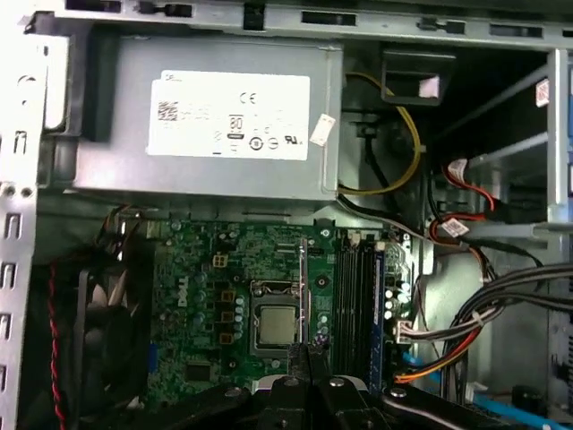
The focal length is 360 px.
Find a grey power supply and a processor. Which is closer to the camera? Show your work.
Grey power supply: pixel (206, 116), depth ≈ 17.5 cm
Processor: pixel (275, 325), depth ≈ 30.6 cm
Compare the depths: 17.5 < 30.6
Closer to the camera: grey power supply
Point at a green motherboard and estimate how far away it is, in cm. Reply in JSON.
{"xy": [192, 270], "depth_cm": 31.2}
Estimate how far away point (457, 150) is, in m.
0.28
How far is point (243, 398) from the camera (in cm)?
10.7
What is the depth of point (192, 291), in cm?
31.2
